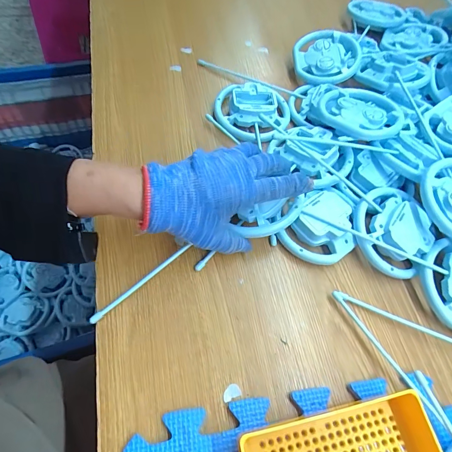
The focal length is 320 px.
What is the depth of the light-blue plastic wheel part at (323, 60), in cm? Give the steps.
Edge pixels: (292, 57), (362, 57)
Real size ≈ 11.2 cm
Size in the image = 362 - 292 = 70 px
Distance = focal length · real size / size in the image = 320 · 11.2 / 70 = 51.2 cm
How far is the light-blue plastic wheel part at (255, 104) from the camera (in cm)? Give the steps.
Edge pixels: (213, 114), (290, 114)
Real size ≈ 10.7 cm
Size in the image = 290 - 213 = 77 px
Distance = focal length · real size / size in the image = 320 · 10.7 / 77 = 44.5 cm
